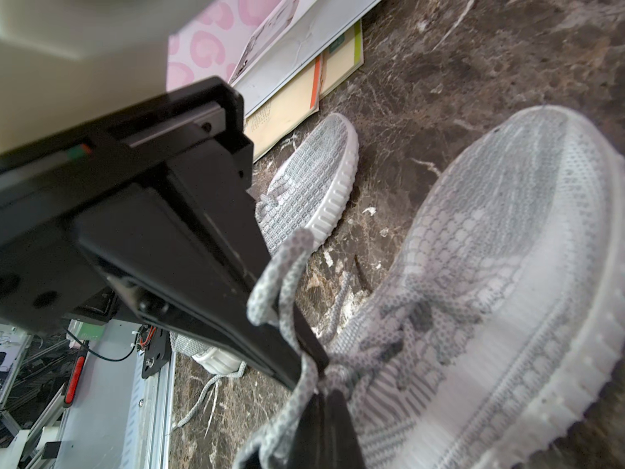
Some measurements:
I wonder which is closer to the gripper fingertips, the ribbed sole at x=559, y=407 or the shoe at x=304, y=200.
The ribbed sole.

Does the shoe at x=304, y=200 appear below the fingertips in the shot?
No.

